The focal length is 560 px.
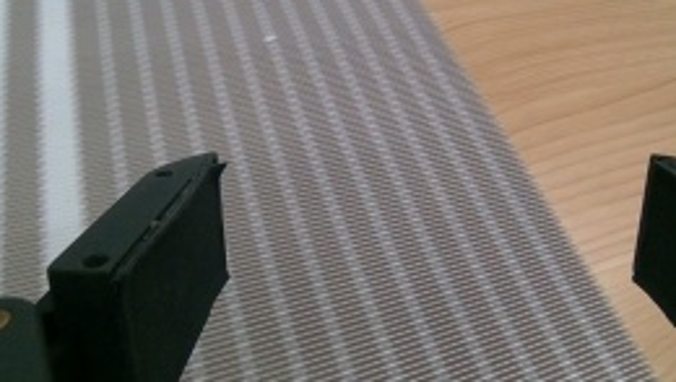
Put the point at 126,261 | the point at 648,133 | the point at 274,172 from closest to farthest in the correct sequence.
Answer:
the point at 126,261
the point at 274,172
the point at 648,133

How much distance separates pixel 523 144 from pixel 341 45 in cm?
8.6

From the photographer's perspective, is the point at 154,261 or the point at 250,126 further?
the point at 250,126

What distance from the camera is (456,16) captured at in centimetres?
25.7

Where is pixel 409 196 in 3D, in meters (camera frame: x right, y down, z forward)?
(0.025, 0.002, 0.195)

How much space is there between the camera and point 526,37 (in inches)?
10.03

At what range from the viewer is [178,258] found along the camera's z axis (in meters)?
0.082

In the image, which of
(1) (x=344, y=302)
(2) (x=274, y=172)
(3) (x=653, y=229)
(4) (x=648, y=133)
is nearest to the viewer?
(3) (x=653, y=229)

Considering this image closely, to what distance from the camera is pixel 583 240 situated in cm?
19.2

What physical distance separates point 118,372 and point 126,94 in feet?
0.519

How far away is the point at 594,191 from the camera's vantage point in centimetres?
20.5

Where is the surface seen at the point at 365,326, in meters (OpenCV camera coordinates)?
(0.008, 0.039, 0.167)

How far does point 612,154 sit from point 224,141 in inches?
5.92

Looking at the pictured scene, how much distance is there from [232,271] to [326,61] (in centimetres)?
10.0

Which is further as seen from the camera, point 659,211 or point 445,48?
point 445,48

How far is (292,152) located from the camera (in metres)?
0.201

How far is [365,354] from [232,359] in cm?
3.6

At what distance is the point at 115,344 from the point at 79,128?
149 mm

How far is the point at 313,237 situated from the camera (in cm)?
18.2

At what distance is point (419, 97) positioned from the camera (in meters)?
0.223

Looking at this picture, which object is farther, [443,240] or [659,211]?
[443,240]

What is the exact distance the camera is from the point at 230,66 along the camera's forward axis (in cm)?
22.2

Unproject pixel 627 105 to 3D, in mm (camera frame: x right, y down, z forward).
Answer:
(127, -37, 235)
